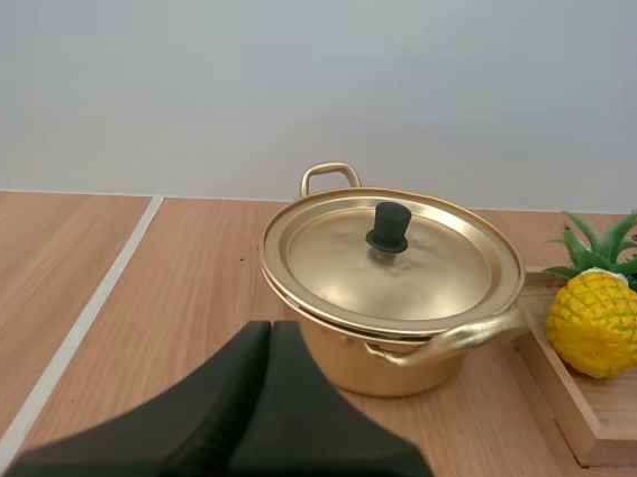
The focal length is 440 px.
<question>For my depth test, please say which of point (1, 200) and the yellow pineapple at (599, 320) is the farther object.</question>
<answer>point (1, 200)</answer>
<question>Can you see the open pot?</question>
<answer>no</answer>
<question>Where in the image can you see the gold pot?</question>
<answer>(397, 301)</answer>
